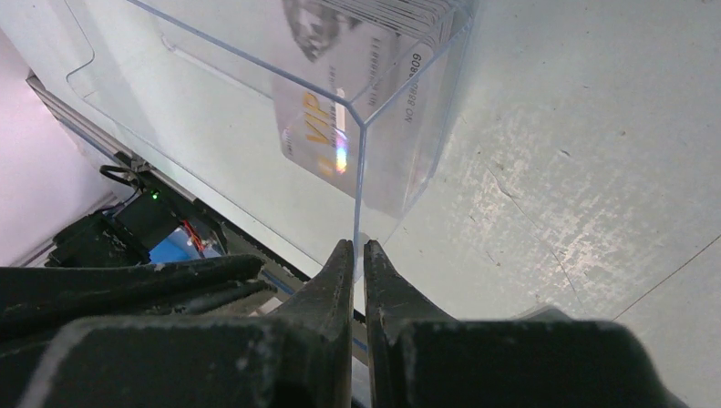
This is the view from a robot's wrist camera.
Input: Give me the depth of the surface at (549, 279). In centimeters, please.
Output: Roughly 18.3 centimeters.
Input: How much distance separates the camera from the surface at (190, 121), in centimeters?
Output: Around 31.4 centimeters.
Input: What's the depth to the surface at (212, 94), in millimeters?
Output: Maybe 259 millimeters.
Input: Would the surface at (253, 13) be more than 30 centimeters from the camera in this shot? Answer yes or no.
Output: No
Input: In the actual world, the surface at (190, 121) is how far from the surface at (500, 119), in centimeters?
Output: Looks like 25.8 centimeters.
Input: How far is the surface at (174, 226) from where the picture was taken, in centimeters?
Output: 50.5 centimeters, roughly.
